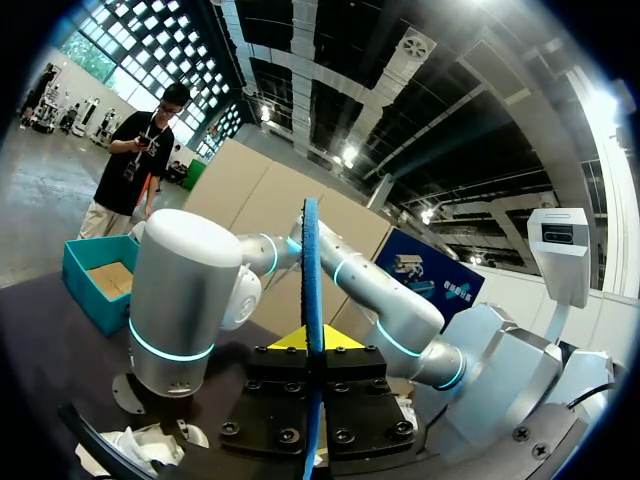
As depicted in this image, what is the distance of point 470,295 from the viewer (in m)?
1.493

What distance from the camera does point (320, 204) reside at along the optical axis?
229.9 centimetres

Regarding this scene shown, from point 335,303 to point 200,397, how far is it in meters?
1.871

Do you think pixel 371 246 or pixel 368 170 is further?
pixel 368 170

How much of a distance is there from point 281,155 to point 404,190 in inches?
194.65

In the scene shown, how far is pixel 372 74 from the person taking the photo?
11.356 ft

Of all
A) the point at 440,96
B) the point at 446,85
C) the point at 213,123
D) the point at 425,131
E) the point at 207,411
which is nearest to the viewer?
the point at 207,411

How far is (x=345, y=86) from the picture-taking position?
12.609ft

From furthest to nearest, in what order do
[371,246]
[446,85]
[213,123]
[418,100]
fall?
[213,123] > [418,100] > [446,85] > [371,246]

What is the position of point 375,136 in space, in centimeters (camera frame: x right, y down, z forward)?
(175.8, -333.2, 570.3)

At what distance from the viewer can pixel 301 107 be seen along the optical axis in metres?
5.476

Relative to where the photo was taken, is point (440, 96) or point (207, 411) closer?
point (207, 411)

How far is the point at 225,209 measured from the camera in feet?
7.757

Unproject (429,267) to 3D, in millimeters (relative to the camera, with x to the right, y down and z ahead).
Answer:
(1014, 203, 1730)

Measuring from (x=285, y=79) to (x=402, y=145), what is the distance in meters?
4.043

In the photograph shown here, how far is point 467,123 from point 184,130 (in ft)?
27.600

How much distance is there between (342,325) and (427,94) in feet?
15.896

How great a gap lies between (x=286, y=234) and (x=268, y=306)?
2.783 feet

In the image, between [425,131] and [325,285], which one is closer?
[325,285]

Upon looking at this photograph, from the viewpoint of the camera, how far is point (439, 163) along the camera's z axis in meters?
4.960

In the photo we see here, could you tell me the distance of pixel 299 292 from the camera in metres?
2.255

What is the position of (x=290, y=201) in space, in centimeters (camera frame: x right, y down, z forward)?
(-31.3, -49.5, 234.9)

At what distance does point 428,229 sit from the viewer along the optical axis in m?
7.645
